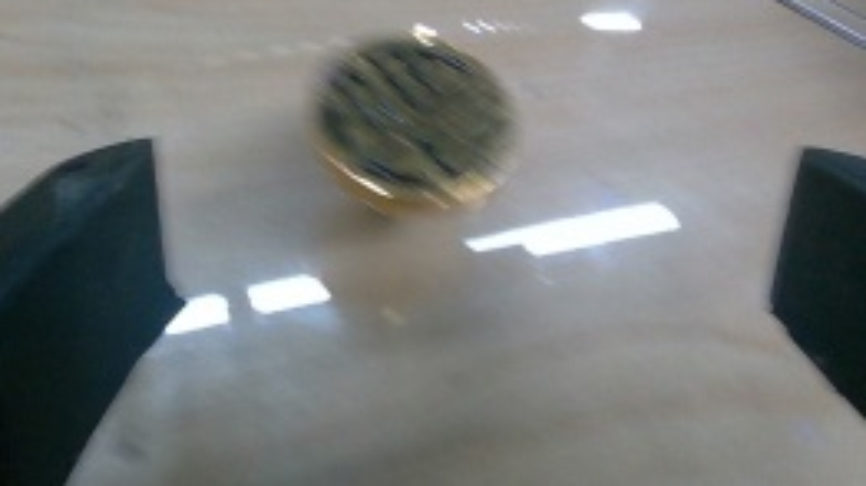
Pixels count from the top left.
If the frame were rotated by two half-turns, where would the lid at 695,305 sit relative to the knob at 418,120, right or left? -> Right
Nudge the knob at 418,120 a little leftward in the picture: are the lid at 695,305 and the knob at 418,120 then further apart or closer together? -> Further apart
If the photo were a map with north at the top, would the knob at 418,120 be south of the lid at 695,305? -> No
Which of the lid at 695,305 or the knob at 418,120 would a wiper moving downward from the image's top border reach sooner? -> The knob
